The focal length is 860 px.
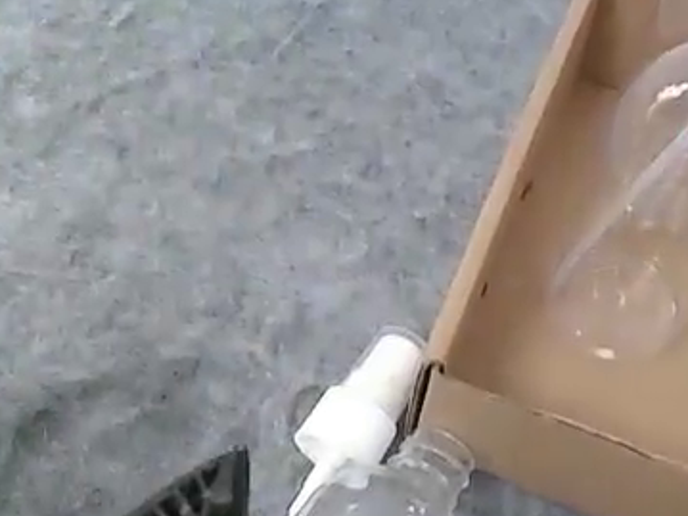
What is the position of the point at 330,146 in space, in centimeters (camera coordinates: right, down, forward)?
(-0.5, -3.7, 29.7)

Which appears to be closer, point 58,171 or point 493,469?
point 493,469

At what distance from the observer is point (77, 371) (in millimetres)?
250

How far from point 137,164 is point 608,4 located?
0.16 metres

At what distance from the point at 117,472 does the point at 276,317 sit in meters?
0.06

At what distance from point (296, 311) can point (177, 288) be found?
0.123 ft

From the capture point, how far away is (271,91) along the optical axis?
0.31 m

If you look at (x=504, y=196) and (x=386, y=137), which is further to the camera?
(x=386, y=137)

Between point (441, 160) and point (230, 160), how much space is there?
0.07m

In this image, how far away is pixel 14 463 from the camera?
0.23 metres

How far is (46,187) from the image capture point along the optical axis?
0.29m

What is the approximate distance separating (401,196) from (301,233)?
36 mm

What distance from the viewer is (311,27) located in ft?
1.08

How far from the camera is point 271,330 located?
0.845ft

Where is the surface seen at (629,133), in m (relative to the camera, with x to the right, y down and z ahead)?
(0.066, -0.029, 0.204)

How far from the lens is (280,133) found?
30.0 centimetres

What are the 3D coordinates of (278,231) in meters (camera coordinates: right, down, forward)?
(-0.021, -0.008, 0.277)

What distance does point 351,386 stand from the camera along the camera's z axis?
0.23m

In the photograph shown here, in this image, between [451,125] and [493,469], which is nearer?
[493,469]

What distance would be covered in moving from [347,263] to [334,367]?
36 mm

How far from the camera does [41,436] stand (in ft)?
0.79
